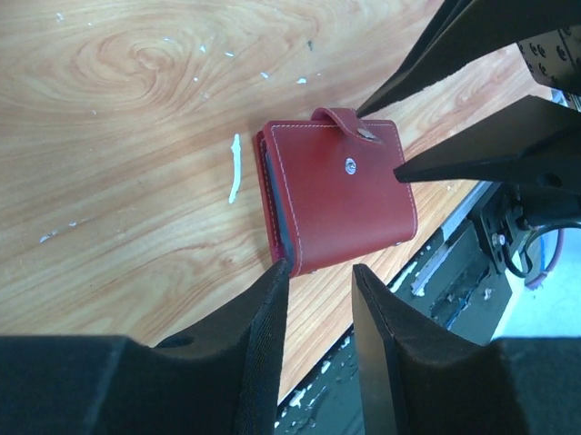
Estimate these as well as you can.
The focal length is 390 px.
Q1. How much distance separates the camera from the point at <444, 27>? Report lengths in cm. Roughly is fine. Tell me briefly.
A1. The z-distance from the camera to the point at <444, 27> is 17 cm.

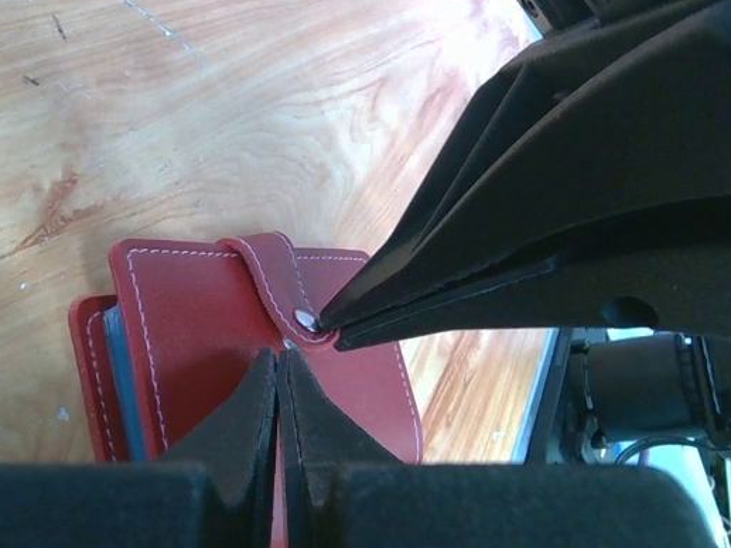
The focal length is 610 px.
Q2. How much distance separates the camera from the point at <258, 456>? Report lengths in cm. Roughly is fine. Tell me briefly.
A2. The z-distance from the camera to the point at <258, 456> is 8 cm.

